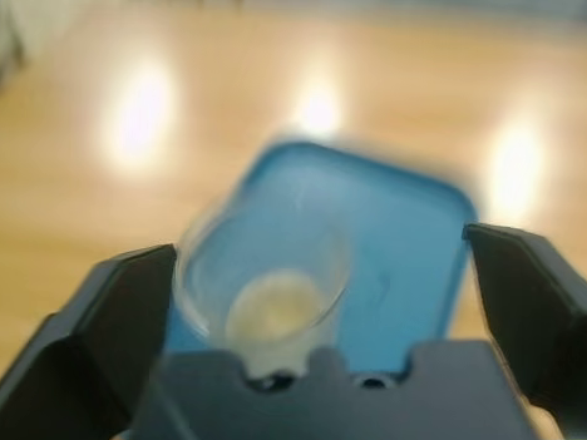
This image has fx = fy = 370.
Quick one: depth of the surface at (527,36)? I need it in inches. 14.6
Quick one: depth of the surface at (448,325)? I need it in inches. 8.1
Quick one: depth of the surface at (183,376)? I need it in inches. 2.1
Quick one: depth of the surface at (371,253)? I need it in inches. 9.5
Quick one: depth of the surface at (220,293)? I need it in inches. 9.2
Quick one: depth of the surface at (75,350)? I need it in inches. 2.9
